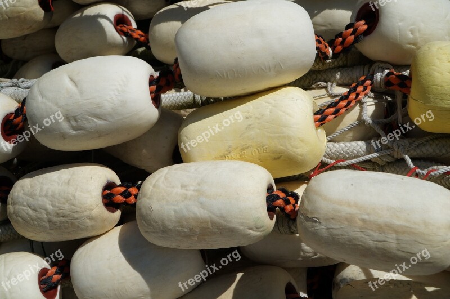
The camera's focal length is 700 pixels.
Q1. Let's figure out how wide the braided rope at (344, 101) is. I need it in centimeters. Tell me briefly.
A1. Maybe 1.4 centimetres.

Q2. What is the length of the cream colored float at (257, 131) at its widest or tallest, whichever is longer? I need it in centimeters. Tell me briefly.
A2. 13.6 centimetres end to end.

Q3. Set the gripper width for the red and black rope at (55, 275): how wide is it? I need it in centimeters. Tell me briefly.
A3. The red and black rope at (55, 275): about 1.6 centimetres.

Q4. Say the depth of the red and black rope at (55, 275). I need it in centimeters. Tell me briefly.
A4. Roughly 69.0 centimetres from the viewpoint.

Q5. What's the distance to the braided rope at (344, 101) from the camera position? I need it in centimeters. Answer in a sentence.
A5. The braided rope at (344, 101) sits about 69.1 centimetres away.

